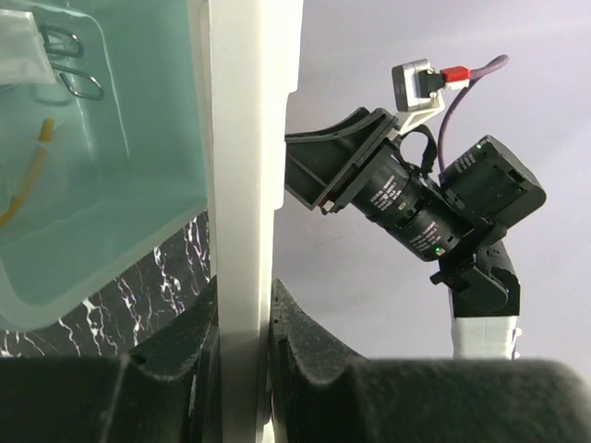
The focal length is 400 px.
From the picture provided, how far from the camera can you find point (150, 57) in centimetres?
39.1

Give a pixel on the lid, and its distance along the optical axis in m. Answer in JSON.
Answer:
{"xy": [243, 138], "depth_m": 0.074}

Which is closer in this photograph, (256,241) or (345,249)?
(256,241)

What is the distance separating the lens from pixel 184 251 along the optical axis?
0.63 m

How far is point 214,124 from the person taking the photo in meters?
0.07

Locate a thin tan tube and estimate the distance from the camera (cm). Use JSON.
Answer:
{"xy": [26, 184], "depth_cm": 33.5}

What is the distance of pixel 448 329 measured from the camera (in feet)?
2.77

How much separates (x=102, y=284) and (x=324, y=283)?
0.65 metres

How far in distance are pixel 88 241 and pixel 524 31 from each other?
0.66 meters

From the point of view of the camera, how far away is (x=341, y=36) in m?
0.67

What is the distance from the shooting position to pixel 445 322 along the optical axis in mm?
840

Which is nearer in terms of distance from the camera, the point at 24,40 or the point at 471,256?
the point at 24,40

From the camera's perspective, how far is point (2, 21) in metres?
0.29

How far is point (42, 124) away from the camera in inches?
13.96

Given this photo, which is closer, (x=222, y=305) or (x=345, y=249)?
(x=222, y=305)

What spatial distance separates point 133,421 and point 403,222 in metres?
0.36

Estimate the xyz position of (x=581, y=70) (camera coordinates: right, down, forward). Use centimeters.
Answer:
(41.5, -22.1, 62.7)

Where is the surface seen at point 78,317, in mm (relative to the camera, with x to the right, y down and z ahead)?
(-229, 101, 397)

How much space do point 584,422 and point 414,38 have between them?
707mm
